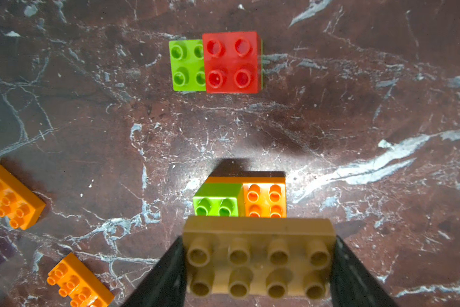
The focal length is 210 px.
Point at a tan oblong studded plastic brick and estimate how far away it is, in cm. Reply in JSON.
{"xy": [266, 256], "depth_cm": 8.6}
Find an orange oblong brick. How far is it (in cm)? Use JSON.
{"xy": [79, 284], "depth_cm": 20.9}
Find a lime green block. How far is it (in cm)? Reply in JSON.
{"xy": [187, 62], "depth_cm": 14.2}
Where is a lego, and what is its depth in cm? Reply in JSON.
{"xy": [22, 217], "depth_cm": 19.9}
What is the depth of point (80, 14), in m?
0.156
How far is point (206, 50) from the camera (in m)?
0.115
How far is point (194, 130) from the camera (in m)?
0.163
